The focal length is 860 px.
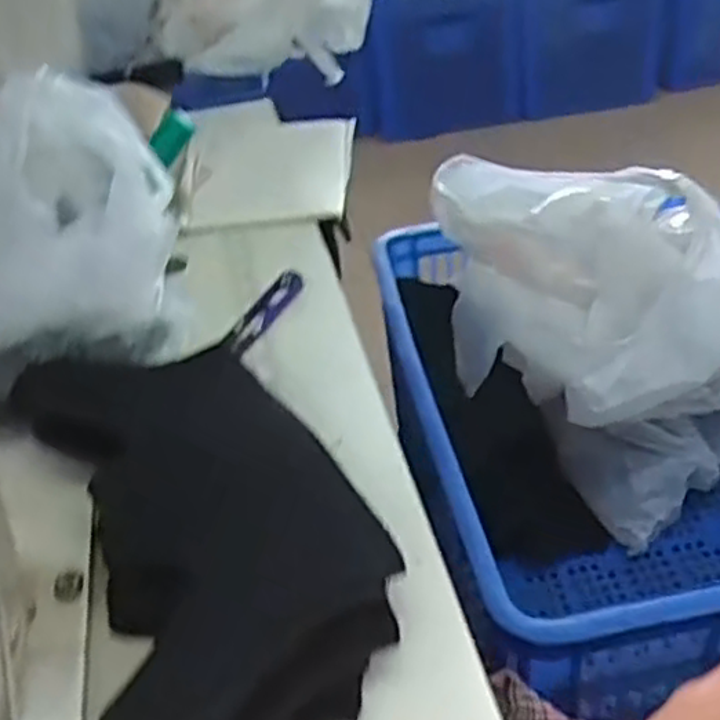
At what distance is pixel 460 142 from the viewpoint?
2083 millimetres

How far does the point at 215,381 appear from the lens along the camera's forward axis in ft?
1.476

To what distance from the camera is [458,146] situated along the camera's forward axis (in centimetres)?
208.5

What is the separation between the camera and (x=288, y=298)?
1.870ft

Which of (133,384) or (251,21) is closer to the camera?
(133,384)

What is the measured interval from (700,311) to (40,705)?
0.691 meters

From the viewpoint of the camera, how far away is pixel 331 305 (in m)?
0.578

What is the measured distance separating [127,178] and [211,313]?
126 mm

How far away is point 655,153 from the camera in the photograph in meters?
2.580

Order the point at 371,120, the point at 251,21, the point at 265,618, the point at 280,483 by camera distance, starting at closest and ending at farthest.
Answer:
the point at 265,618, the point at 280,483, the point at 251,21, the point at 371,120

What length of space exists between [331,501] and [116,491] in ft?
0.317

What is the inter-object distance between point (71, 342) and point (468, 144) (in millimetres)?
1768

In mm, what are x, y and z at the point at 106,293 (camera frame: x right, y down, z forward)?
(-137, -36, 476)

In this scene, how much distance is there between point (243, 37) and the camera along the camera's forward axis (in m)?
0.938

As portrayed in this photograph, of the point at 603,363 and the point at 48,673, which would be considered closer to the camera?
the point at 48,673

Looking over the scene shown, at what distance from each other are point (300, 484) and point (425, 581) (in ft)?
0.239

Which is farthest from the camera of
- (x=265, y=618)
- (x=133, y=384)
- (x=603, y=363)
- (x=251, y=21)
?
(x=251, y=21)

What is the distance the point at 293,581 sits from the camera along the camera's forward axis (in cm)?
34.7

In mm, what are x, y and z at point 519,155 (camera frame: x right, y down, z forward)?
(438, -562, 2346)

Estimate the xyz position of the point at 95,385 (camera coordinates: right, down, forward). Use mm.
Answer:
(-135, 13, 449)

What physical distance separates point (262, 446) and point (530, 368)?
21.06 inches

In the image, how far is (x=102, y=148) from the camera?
0.458m

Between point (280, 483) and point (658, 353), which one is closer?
point (280, 483)
